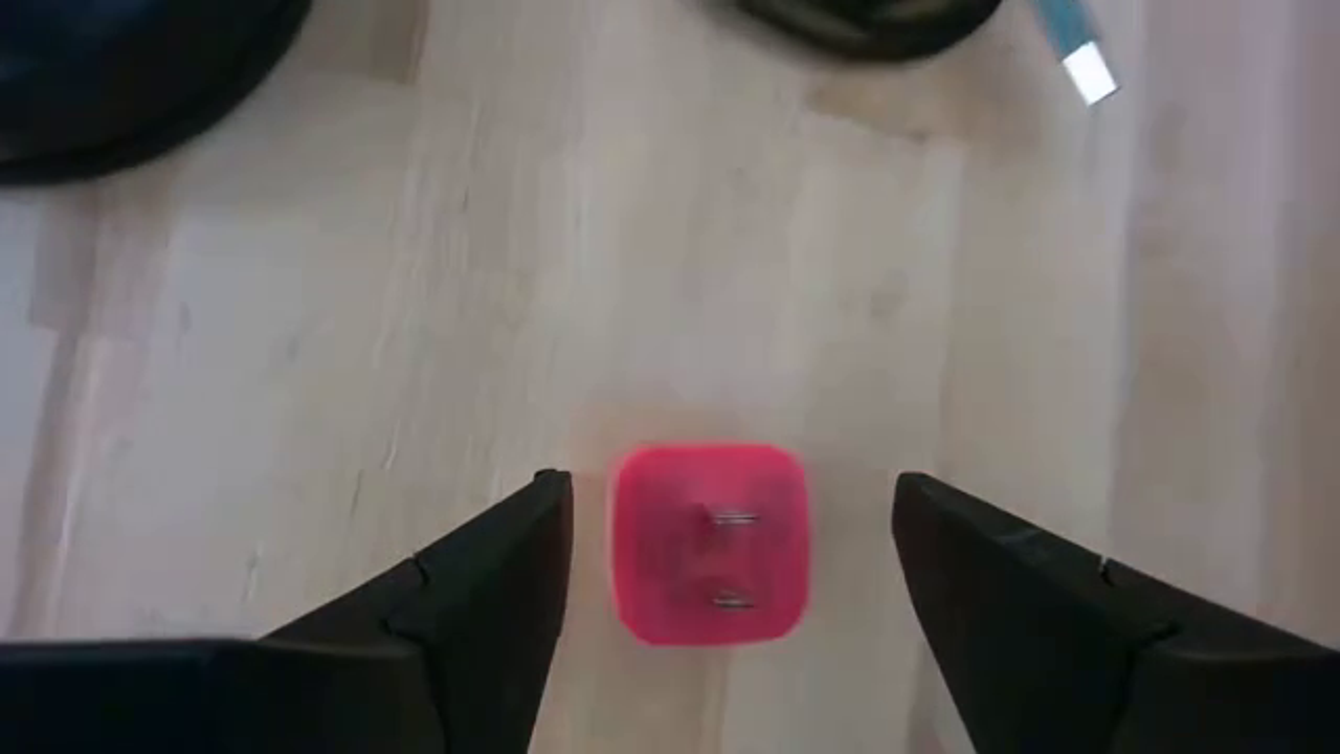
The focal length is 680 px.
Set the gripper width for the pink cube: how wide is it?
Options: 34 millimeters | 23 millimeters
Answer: 34 millimeters
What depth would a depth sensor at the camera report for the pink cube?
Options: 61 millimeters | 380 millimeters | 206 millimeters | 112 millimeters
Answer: 112 millimeters
